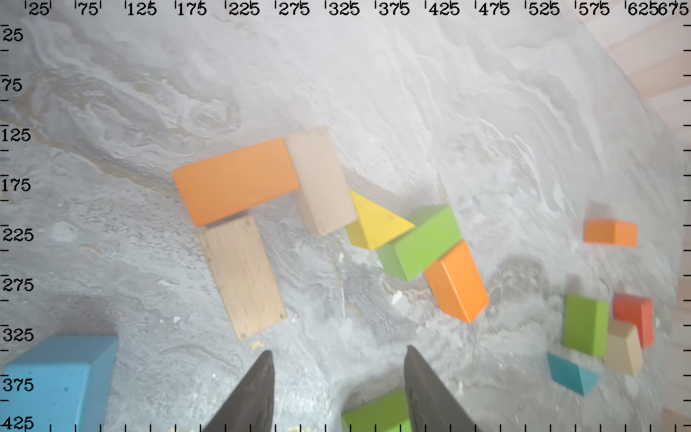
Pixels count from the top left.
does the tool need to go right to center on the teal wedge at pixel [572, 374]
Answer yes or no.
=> yes
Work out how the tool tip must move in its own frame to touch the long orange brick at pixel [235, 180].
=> 5.5cm to the left, 4.8cm up and 6.2cm forward
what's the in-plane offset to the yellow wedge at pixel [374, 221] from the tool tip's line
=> 2.3cm to the right and 1.5cm up
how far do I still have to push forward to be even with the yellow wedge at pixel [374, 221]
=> 8.1cm
